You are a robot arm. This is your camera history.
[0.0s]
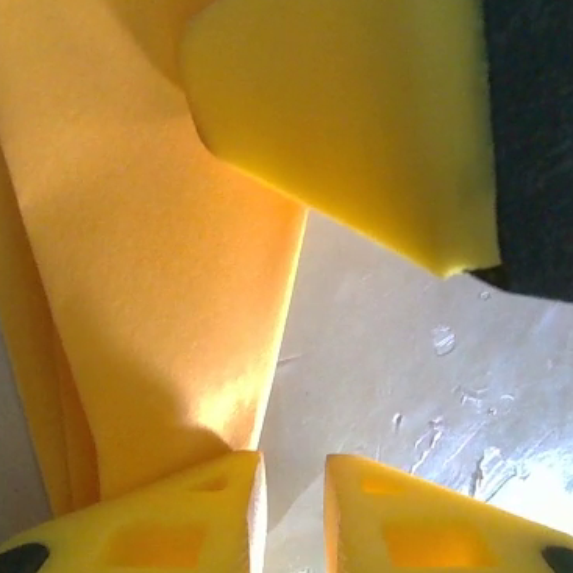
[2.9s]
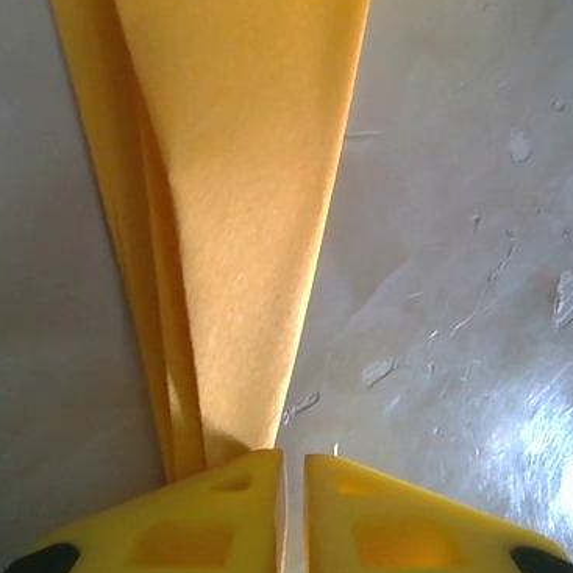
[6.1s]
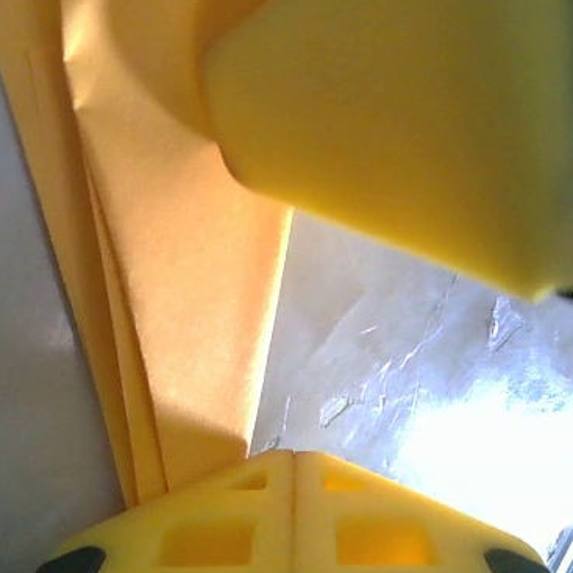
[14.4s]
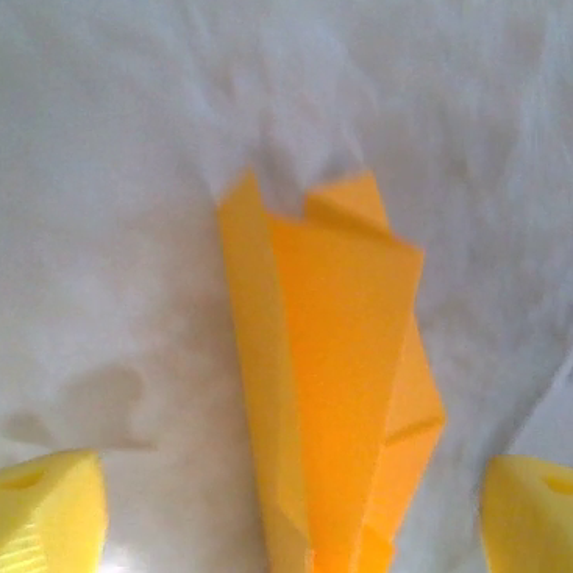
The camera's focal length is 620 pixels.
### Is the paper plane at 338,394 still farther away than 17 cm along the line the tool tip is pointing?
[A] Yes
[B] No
[B] No

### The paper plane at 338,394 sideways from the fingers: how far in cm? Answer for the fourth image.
right by 1.3 cm

